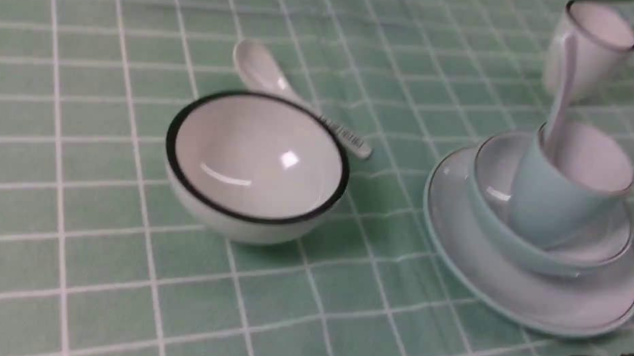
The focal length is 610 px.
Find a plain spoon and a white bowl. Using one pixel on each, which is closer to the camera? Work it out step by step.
Plain spoon: at (259, 70), depth ≈ 48.7 cm
White bowl: at (256, 166), depth ≈ 41.1 cm
Depths: 41.1 < 48.7
Closer: white bowl
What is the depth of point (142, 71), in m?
0.470
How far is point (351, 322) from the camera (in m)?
0.391
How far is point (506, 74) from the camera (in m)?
0.625
